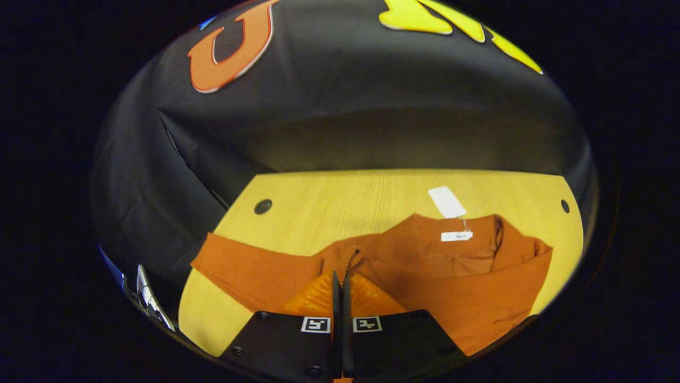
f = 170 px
Prompt: Using depth, how far is the point at [237, 281] from the point at [404, 291]?
(1) 0.147 m
(2) 0.614 m
(3) 0.301 m
(4) 1.255 m
Response: 3

Prompt: What distance separates the white paper tag at [447, 201] from the camera?
(1) 0.289 m
(2) 0.473 m
(3) 0.108 m
(4) 0.177 m
Response: 1

Prompt: How far would I have to move to get from the rust-orange long-sleeved garment at [467, 287] to the white paper tag at [447, 201] in a straight line?
(1) 0.192 m
(2) 0.314 m
(3) 0.515 m
Response: 1

Prompt: distance camera the rust-orange long-sleeved garment at [467, 287]
(1) 0.100 m
(2) 0.152 m
Response: 2

Prompt: which is nearer, the point at [407, 205] or the point at [295, 286]
(1) the point at [407, 205]
(2) the point at [295, 286]
Response: 2

Prompt: What's the depth to the point at [277, 281]?
(1) 0.730 m
(2) 0.238 m
(3) 0.135 m
(4) 0.416 m
Response: 2

Prompt: Check: the point at [421, 125] nearer than 0.63 m to camera?
(1) No
(2) Yes
Response: 2

